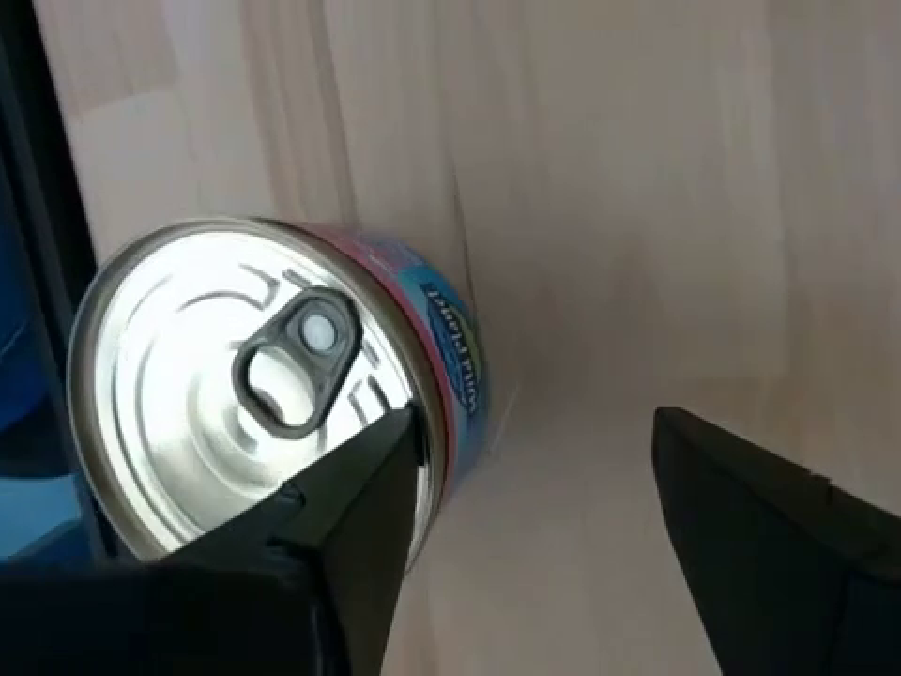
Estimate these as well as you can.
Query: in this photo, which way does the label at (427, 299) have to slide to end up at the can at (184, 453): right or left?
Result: left
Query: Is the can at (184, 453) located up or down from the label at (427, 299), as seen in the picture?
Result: down
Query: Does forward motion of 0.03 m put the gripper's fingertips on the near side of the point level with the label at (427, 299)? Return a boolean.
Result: false
